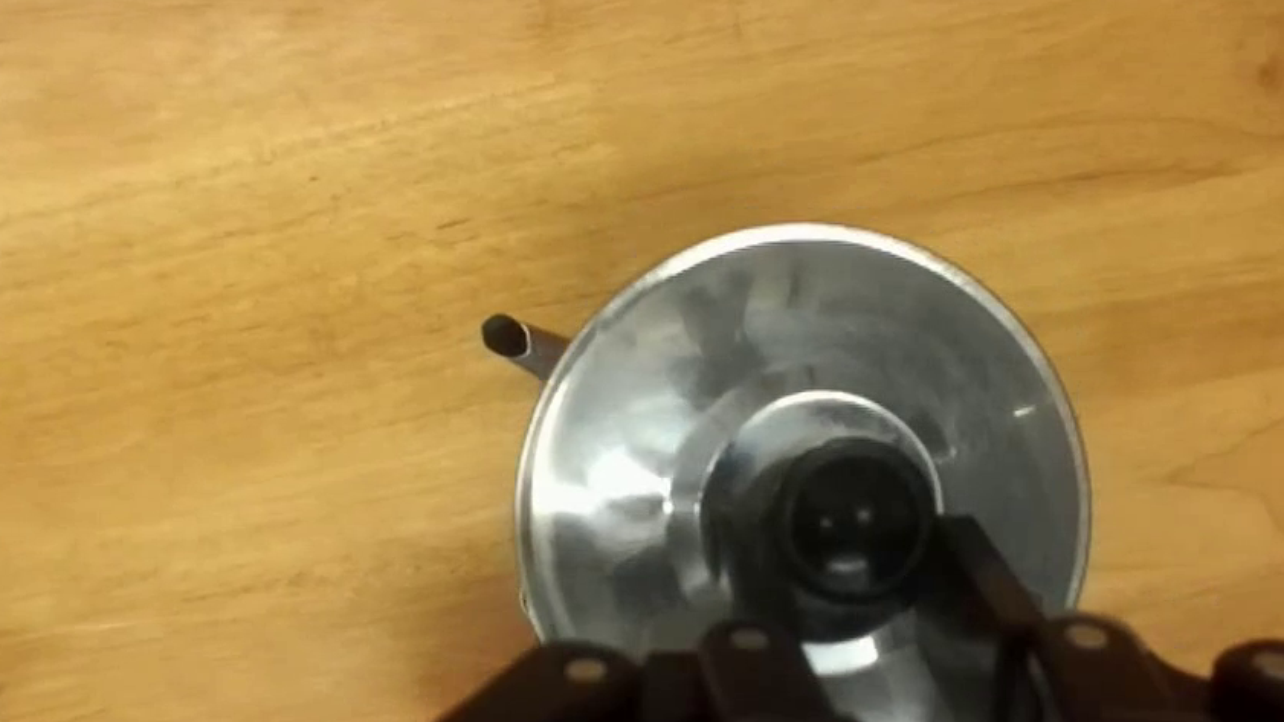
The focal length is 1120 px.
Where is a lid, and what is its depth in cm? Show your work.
Location: (806, 338)
Endpoints: (523, 461), (1064, 400)
Size in the image = sqrt((1064 - 523)**2 + (461 - 400)**2) = 544 px
Actual size ~ 9.3 cm
Depth = focal length * actual size / size in the image = 1120 * 9.3 / 544 = 19.1 cm
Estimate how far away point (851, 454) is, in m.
0.171
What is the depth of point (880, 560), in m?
0.170
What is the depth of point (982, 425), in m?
0.191
